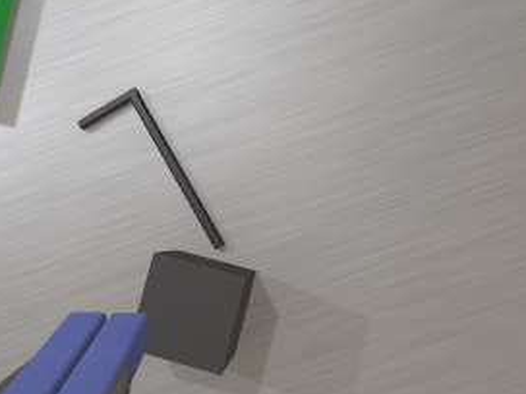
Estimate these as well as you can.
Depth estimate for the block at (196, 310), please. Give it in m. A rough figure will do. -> 0.16 m.
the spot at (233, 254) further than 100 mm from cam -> Yes.
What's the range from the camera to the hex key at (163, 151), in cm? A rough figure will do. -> 19 cm.
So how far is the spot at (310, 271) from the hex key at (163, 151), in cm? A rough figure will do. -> 7 cm.
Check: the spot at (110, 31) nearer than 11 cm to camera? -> No.
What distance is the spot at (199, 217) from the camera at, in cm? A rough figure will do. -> 19 cm.
